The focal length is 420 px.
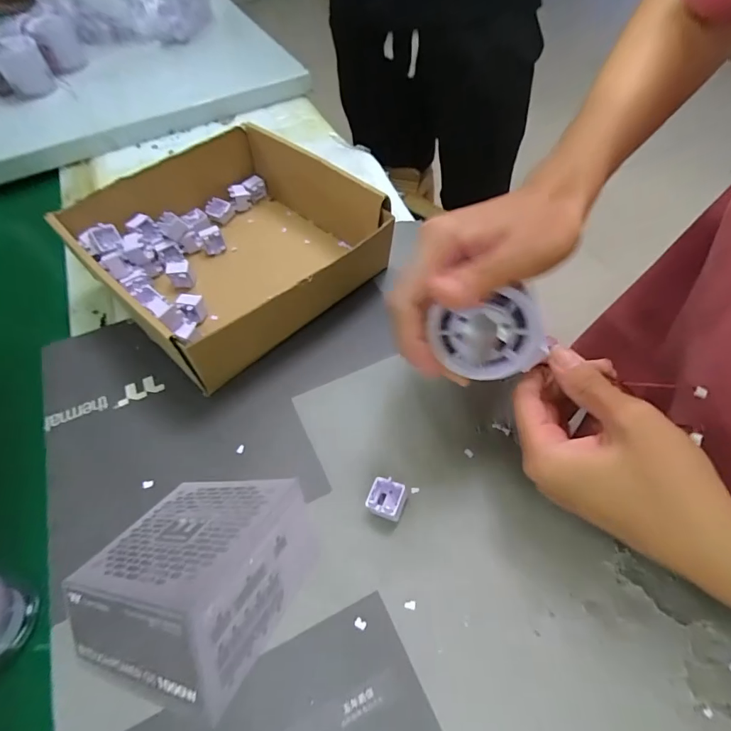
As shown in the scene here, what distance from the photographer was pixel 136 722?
20.8cm

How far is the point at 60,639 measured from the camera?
0.751ft

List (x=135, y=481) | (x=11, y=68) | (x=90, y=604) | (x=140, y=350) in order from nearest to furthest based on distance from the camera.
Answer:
(x=90, y=604) < (x=135, y=481) < (x=140, y=350) < (x=11, y=68)

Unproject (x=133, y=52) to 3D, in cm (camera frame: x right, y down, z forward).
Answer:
(-34.9, -47.2, 63.8)

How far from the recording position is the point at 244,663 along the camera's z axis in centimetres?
22.1

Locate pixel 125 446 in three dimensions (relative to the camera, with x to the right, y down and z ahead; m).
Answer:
(-0.170, 0.057, 0.301)

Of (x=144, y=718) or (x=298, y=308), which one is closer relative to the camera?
(x=144, y=718)

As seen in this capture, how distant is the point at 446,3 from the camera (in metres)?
0.978

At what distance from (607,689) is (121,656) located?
0.249 meters

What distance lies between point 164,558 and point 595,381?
266mm

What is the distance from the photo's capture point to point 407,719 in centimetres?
20.8

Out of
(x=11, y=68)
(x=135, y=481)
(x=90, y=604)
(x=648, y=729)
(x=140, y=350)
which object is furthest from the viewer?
(x=11, y=68)

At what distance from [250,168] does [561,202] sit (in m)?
0.343

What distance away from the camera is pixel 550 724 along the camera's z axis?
204 mm

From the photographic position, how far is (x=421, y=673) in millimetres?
219

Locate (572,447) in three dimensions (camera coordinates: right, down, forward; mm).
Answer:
(102, 41, 210)

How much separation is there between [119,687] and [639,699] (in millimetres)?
257

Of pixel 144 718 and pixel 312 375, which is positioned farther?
pixel 312 375

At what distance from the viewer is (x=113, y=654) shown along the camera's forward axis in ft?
0.737

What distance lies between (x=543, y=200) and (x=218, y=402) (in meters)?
0.250

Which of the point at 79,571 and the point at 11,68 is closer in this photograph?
the point at 79,571

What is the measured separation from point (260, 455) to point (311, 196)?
25.8 centimetres

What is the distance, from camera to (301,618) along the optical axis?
23.4cm
